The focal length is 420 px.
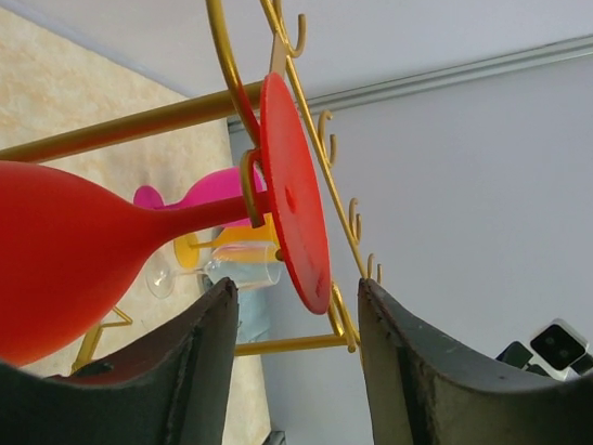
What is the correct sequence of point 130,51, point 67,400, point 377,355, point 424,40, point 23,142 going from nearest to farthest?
point 67,400, point 377,355, point 23,142, point 130,51, point 424,40

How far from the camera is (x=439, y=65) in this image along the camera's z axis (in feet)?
2.734

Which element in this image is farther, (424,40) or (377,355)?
(424,40)

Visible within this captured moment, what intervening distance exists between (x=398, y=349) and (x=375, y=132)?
85.3 cm

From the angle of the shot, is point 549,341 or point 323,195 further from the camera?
point 323,195

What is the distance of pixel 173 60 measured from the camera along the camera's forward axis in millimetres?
640

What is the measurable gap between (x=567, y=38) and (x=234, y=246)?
719mm

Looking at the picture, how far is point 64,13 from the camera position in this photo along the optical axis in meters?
0.482

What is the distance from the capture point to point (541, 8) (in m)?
0.651

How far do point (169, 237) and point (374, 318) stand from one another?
72 mm

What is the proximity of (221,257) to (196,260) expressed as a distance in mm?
148

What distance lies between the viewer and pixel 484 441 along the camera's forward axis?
5.3 cm

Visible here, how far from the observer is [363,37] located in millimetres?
668

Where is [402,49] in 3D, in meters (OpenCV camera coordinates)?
(0.184, -0.300, 0.738)

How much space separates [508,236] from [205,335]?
2.798ft

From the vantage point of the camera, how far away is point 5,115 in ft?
1.369

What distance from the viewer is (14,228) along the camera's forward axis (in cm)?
12.6

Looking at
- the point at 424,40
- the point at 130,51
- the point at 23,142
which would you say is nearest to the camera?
the point at 23,142

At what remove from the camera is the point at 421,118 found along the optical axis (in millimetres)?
873

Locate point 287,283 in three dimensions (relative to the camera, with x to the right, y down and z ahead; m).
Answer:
(-0.019, 0.136, 0.943)

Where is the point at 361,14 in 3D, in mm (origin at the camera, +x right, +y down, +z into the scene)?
(91, -291, 597)

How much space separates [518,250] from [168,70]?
71.8 cm
